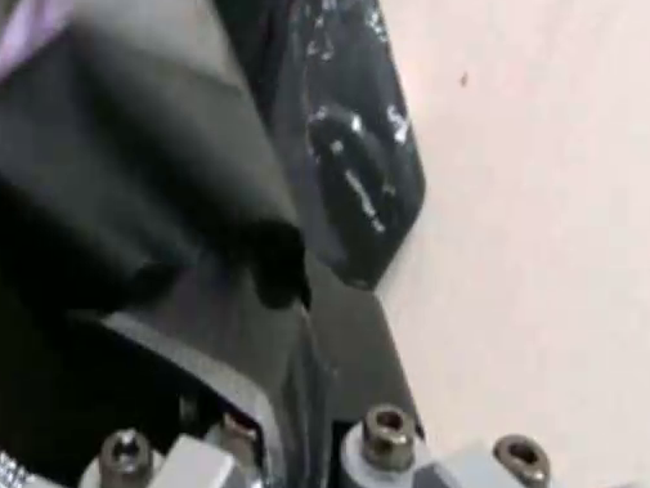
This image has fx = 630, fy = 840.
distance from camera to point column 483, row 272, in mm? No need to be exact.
That's 474 mm.
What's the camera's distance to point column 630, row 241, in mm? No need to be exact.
Point column 630, row 241 sits about 452 mm away.
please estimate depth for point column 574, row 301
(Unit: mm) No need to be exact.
It's roughly 466 mm from the lens.
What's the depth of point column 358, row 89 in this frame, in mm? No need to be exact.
Looks like 445 mm.
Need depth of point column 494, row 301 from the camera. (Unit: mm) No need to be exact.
Maybe 477 mm.
